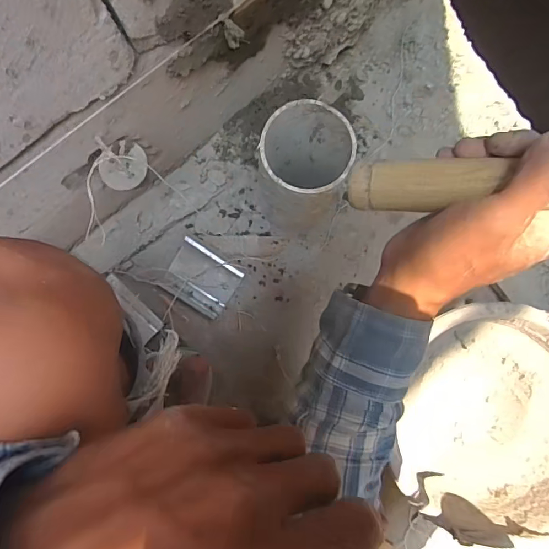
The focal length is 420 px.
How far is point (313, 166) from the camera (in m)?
0.43
